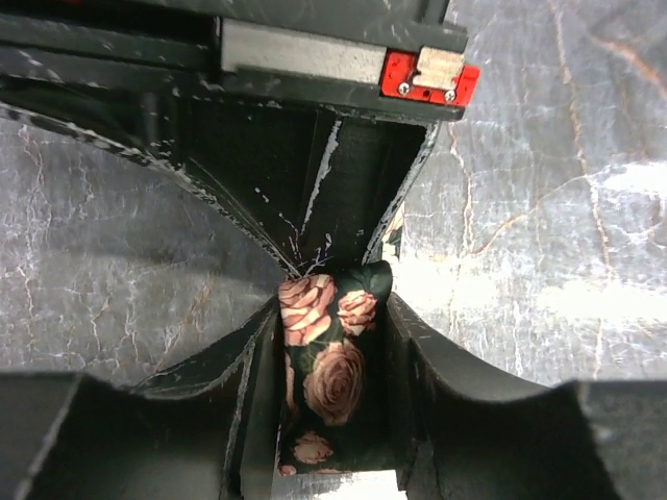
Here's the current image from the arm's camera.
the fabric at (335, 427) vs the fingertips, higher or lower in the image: lower
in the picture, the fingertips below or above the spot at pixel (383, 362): above
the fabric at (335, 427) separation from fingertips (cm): 4.5
